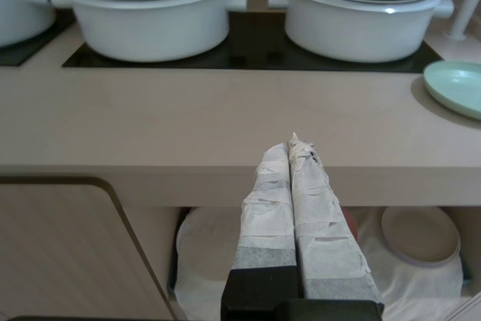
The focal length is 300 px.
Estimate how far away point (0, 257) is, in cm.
53.0
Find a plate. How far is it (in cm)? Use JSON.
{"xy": [421, 232], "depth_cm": 79.2}
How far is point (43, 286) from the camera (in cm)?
62.0
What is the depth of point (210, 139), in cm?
43.3
